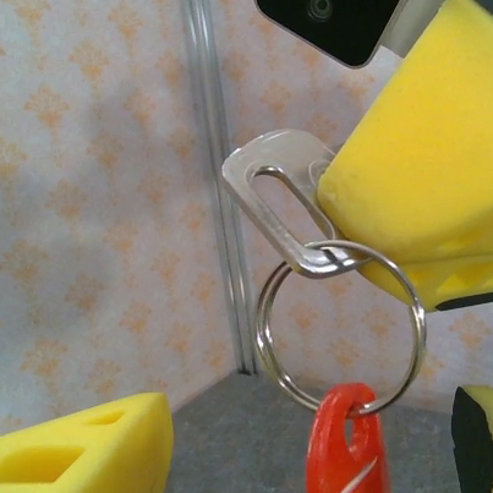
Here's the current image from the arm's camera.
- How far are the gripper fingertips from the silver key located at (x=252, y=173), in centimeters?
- Estimated at 5 centimeters.
